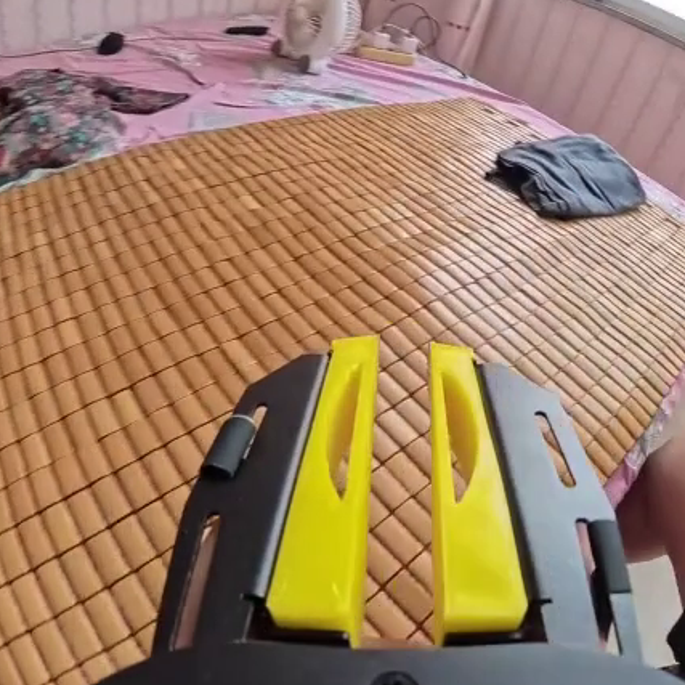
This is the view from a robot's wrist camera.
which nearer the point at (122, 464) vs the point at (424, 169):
The point at (122, 464)
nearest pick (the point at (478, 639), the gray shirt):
The point at (478, 639)
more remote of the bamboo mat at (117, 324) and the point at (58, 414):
The bamboo mat at (117, 324)
